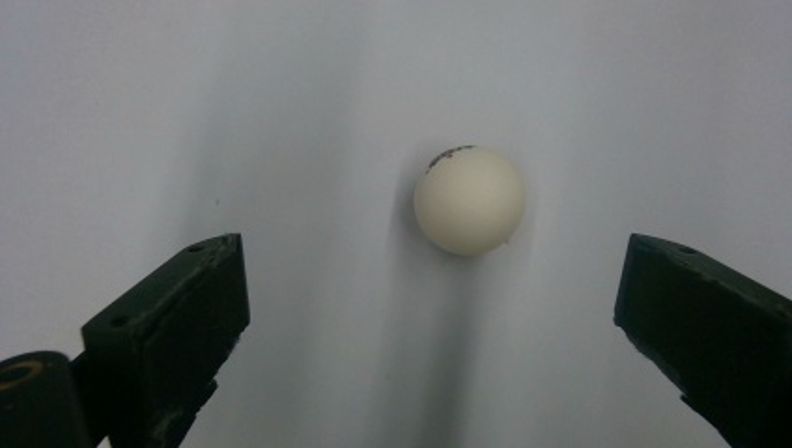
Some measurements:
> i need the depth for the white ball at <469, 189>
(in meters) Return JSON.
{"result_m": 0.133}
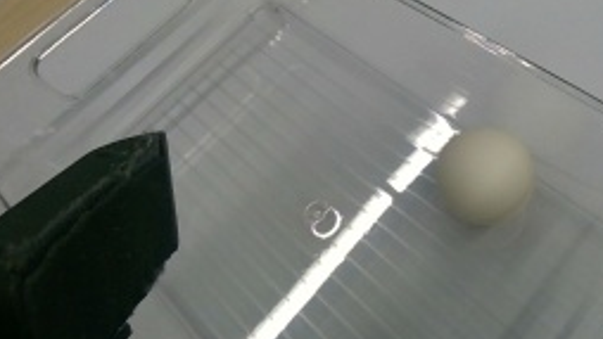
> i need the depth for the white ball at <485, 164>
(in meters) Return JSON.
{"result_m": 0.209}
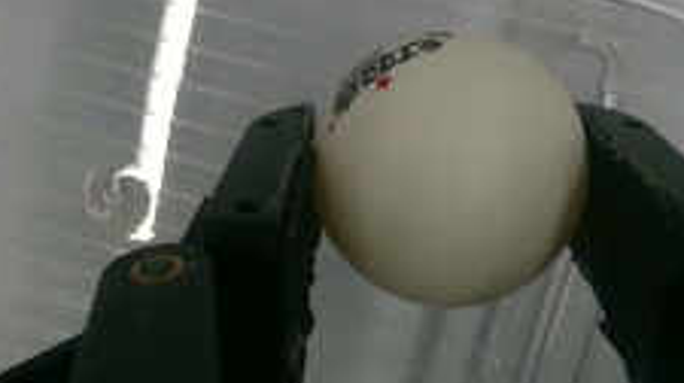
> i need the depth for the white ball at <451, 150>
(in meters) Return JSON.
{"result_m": 0.081}
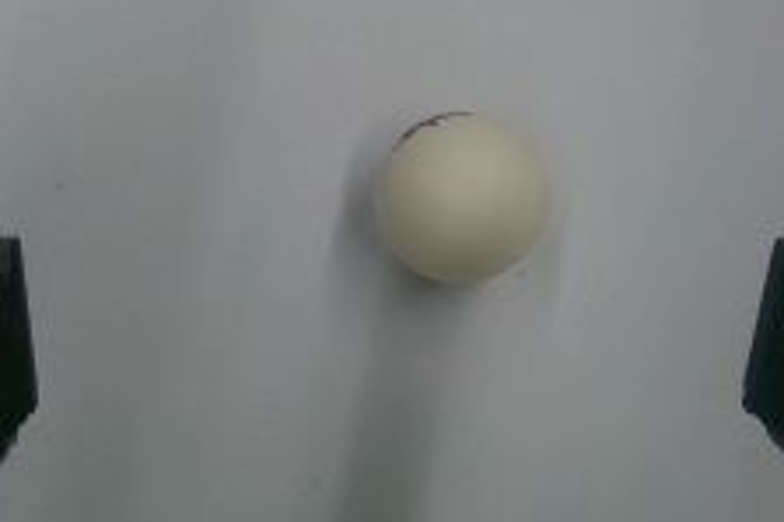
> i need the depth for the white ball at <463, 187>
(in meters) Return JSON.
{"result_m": 0.164}
